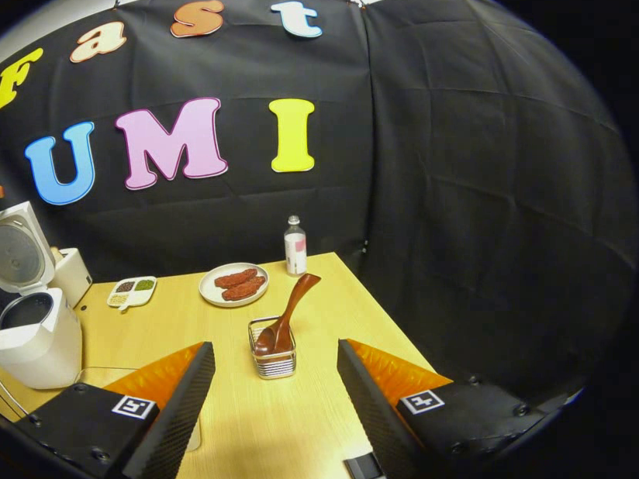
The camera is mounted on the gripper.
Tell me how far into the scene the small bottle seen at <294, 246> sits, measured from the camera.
66.7cm
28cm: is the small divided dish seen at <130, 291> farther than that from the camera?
yes
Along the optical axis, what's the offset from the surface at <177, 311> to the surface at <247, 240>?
31.8cm
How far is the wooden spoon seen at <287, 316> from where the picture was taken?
38.0cm
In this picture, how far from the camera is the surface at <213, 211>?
76.6cm
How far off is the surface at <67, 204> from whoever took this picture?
50.7cm
